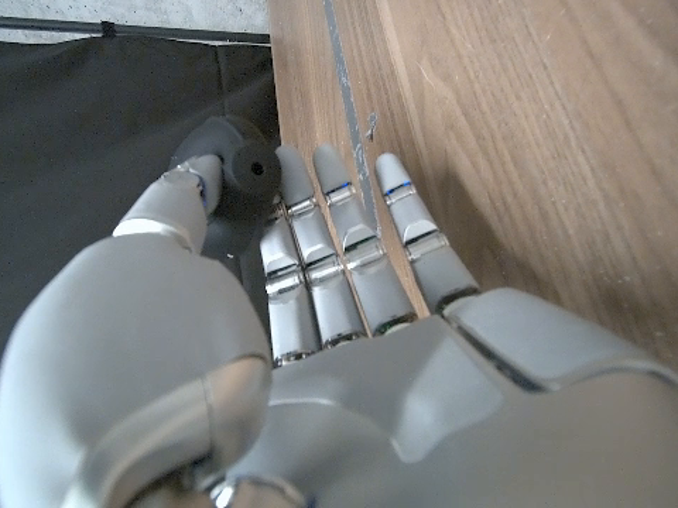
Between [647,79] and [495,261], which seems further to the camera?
[495,261]

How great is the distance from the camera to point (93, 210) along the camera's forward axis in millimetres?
465

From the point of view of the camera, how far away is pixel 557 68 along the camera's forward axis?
0.14 metres

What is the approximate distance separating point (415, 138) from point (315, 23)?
28.0 cm

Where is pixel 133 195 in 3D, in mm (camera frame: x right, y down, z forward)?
(-350, -92, 496)

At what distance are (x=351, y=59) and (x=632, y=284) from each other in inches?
11.32

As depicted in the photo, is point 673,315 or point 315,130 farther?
point 315,130

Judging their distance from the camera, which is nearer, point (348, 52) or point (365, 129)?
point (365, 129)

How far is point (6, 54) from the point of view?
502mm

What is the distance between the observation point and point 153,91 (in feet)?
1.90

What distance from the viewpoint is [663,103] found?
0.379ft

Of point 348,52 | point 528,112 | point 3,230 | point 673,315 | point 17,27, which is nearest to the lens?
point 673,315

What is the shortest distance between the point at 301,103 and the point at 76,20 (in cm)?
58.2

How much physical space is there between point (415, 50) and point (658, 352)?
200 millimetres

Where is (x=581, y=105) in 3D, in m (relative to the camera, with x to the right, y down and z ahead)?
(0.092, -0.053, 0.136)

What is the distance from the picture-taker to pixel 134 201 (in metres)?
0.49

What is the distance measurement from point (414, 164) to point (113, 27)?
71.8cm

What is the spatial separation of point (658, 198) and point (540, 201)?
38mm

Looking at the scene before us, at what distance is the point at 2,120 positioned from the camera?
1.521ft

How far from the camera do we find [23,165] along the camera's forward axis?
45.2 cm

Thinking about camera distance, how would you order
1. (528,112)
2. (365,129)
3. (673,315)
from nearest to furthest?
1. (673,315)
2. (528,112)
3. (365,129)

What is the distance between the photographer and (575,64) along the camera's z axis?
138mm

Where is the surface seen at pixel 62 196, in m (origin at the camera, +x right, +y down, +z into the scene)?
(-0.445, -0.085, 0.456)
